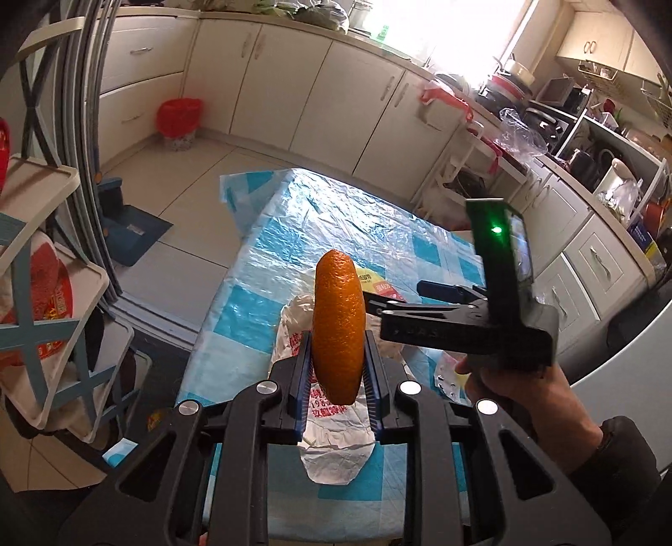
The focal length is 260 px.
- the surface at (366, 469) distance from the surface at (226, 149): 149.9 cm
- depth at the surface at (179, 96): 100.4 cm
- the surface at (438, 240) depth: 46.7 cm
